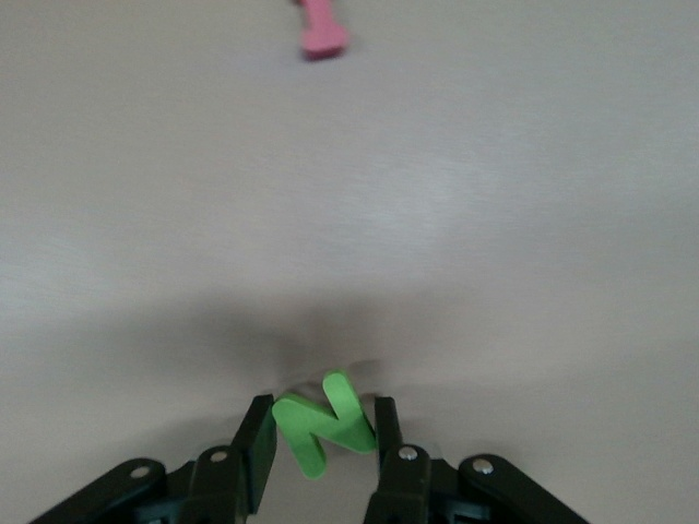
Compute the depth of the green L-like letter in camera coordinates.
around 6.0 inches

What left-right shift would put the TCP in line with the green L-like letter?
0.3 inches to the left

